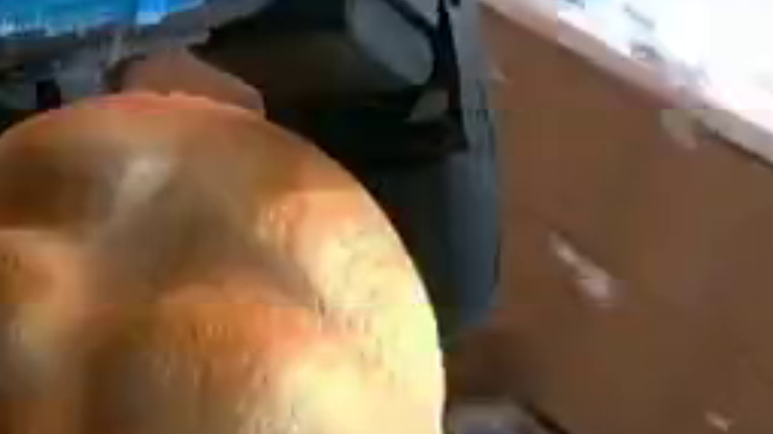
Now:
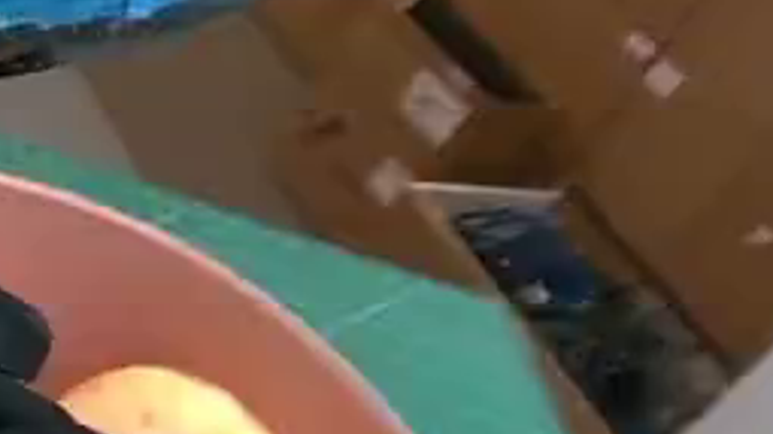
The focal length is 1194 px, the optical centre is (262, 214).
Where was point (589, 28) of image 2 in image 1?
[515, 245]
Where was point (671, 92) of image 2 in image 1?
[603, 294]
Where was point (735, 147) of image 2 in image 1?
[674, 340]
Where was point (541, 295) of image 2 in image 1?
out of view
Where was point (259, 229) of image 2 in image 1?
out of view
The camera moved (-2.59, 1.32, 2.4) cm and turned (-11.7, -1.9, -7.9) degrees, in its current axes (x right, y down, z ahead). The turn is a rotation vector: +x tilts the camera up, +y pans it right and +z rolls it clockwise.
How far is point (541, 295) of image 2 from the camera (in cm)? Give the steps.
Match in image 1: out of view, so can't triangulate
Depth ≈ 167.3 cm
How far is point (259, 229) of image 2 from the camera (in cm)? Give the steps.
Match in image 1: out of view, so can't triangulate
Depth ≈ 50.6 cm
